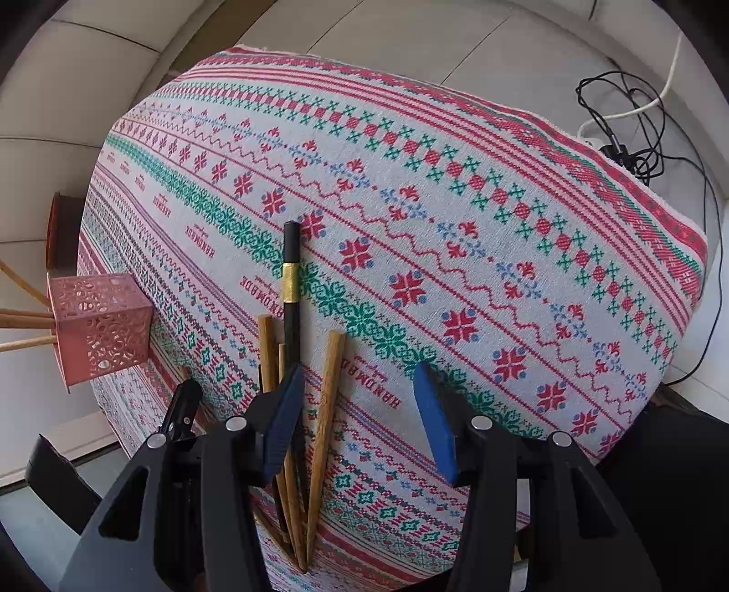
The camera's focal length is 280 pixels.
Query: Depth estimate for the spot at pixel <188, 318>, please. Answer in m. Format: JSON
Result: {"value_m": 0.178}
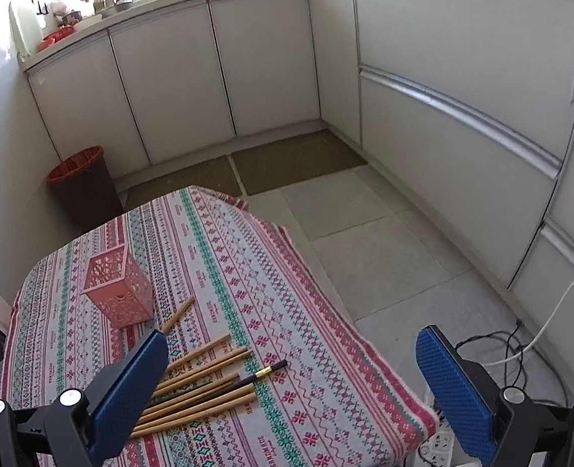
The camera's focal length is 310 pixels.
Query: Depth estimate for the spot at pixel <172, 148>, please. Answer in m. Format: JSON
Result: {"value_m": 1.260}
